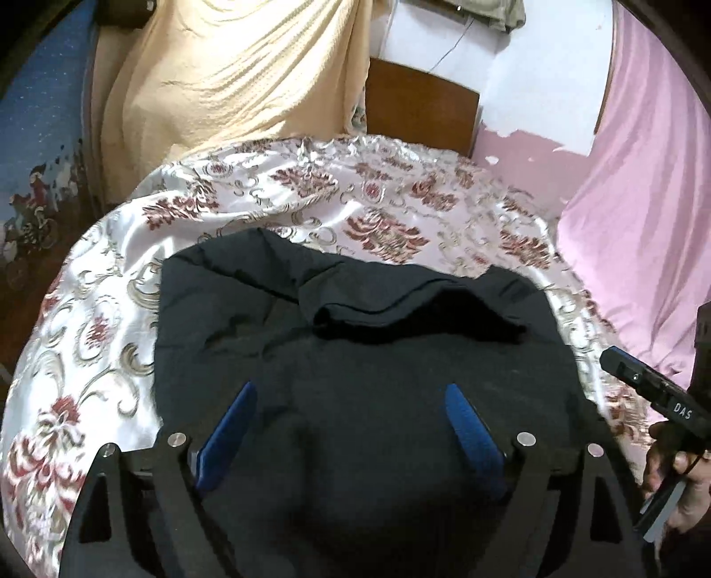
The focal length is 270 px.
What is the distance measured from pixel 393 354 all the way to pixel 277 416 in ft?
0.307

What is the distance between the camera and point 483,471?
0.070 metres

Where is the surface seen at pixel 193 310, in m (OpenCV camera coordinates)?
(-0.128, 0.000, 0.197)

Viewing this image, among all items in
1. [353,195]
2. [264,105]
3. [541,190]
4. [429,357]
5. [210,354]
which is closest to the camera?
[210,354]

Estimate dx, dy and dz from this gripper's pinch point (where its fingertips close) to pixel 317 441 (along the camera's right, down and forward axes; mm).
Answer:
(-19, 40, 13)

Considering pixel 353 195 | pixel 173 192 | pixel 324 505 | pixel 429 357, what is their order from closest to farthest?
pixel 324 505 → pixel 429 357 → pixel 173 192 → pixel 353 195

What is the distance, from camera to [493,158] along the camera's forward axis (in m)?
1.270

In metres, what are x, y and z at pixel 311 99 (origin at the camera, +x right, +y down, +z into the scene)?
(-0.166, -0.870, 0.878)

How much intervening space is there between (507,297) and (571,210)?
651 mm

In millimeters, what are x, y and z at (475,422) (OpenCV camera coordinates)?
(43, 39, 83)

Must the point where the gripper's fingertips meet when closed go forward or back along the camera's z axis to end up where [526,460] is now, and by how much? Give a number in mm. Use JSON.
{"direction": "back", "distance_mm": 74}

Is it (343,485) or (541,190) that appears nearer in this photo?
(343,485)

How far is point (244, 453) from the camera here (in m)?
0.135

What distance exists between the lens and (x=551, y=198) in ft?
2.961

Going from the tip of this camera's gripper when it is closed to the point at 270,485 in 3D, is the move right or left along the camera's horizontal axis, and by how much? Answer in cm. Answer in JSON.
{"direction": "left", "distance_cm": 4.5}

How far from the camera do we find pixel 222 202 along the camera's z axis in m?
0.401

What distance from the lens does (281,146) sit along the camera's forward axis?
756mm

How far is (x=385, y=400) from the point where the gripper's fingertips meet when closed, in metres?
0.046

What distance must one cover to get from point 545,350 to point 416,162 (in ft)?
3.471

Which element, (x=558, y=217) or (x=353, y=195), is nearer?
(x=353, y=195)

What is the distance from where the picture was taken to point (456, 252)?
0.493 meters

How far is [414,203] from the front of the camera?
24.22 inches

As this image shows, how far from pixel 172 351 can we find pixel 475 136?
189.5cm

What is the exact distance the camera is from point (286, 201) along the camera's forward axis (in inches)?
18.45

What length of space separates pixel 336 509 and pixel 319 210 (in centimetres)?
46.8

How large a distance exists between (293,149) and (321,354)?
2.753 feet

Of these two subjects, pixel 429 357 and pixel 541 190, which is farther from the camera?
pixel 541 190
